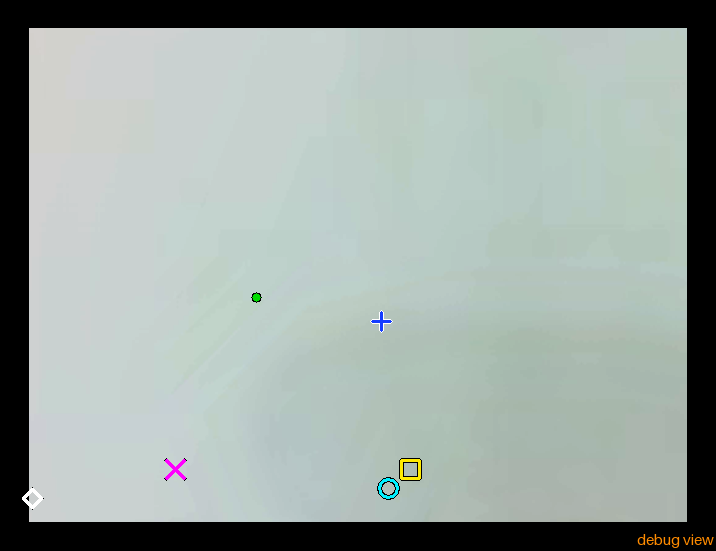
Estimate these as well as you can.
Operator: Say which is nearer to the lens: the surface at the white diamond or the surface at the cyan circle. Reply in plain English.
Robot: The surface at the white diamond, by the look of it.
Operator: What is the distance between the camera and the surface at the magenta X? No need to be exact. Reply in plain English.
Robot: Approximately 20 cm.
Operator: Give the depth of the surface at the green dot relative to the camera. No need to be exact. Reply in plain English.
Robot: Approximately 21 cm.
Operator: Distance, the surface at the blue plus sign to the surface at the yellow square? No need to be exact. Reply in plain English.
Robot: Just about 2 cm.
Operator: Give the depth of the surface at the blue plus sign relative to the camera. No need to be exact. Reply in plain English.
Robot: I'd say 22 cm.
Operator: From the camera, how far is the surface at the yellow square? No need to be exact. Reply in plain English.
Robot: I'd say 22 cm.
